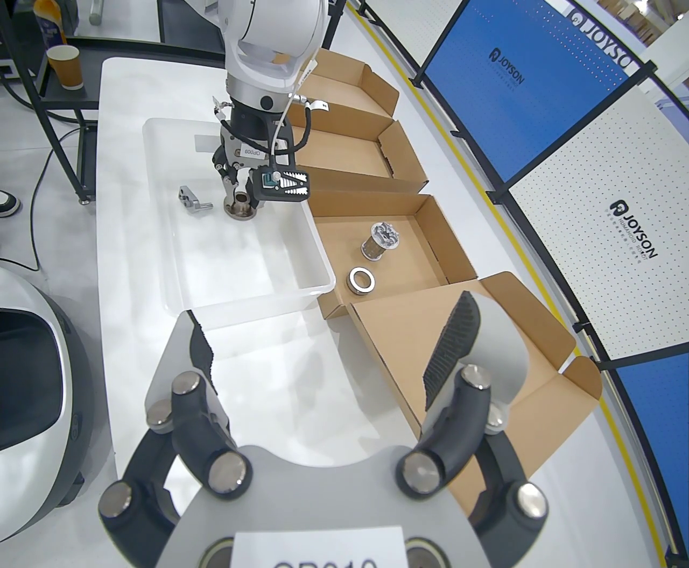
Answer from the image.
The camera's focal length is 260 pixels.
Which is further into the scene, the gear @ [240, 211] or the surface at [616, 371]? The surface at [616, 371].
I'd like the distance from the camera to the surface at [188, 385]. 3.0 inches.
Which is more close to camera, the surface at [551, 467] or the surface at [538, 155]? The surface at [551, 467].
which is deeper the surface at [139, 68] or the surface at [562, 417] The surface at [139, 68].
